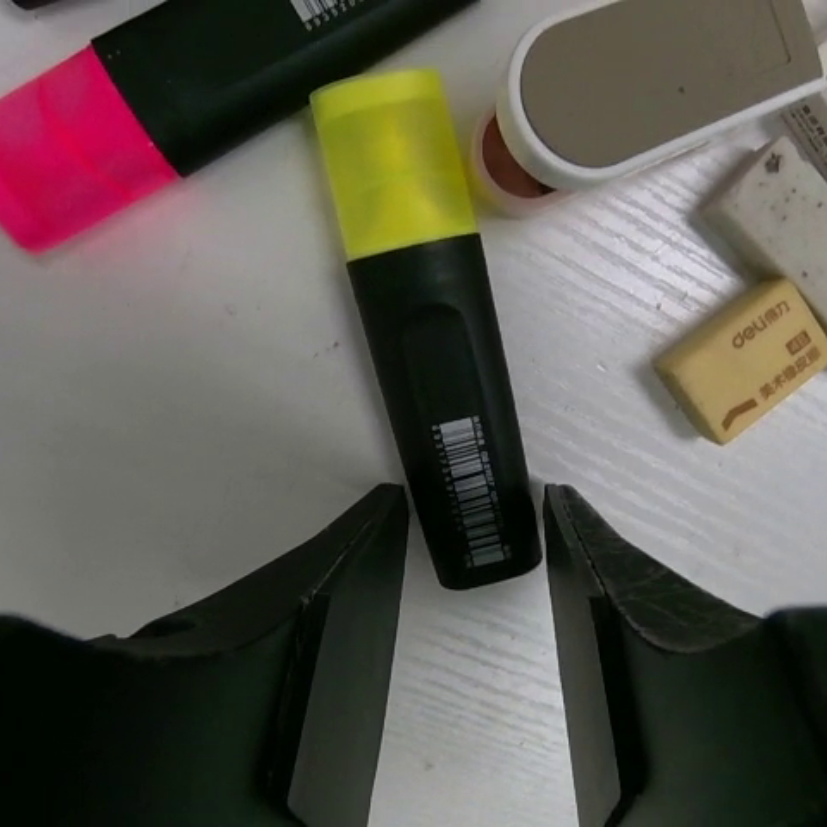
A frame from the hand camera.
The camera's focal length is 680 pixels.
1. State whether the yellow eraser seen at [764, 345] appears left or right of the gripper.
right
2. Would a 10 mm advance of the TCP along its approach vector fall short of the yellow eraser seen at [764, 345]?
yes
